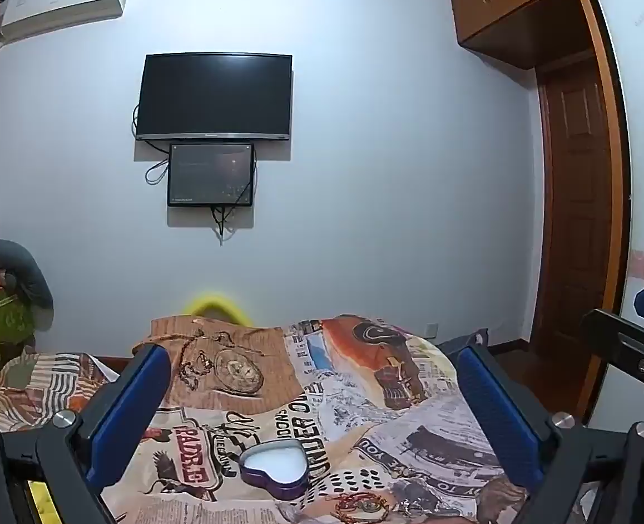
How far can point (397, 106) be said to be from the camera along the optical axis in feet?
5.555

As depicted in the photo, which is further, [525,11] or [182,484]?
[525,11]

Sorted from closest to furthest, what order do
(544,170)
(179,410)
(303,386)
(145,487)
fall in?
(145,487)
(179,410)
(303,386)
(544,170)

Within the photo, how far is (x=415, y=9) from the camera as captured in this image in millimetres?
1628

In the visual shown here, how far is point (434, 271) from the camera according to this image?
188.6 centimetres

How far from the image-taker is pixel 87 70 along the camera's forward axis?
1.245 m

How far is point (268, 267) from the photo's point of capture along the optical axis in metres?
1.645

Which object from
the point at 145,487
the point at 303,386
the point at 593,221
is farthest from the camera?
the point at 593,221

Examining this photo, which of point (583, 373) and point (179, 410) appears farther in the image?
point (583, 373)

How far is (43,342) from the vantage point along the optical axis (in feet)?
4.503

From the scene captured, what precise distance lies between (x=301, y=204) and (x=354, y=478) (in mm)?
1390

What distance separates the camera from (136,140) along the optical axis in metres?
1.387

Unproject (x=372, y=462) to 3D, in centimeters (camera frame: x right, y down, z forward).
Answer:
(7.1, 27.8, 41.3)

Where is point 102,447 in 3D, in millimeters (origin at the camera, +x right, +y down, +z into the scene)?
(-55, 47, 63)

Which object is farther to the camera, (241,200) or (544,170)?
(544,170)

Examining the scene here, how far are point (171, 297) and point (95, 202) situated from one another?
0.604 metres

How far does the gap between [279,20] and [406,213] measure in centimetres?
125.5

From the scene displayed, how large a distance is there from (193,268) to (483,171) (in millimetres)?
1742

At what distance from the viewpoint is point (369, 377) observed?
0.788m

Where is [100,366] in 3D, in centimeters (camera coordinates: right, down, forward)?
(-71.3, 34.5, 90.1)

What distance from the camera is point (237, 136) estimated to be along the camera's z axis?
4.735 ft

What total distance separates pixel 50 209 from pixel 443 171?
7.018 feet

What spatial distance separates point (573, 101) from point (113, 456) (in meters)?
2.469
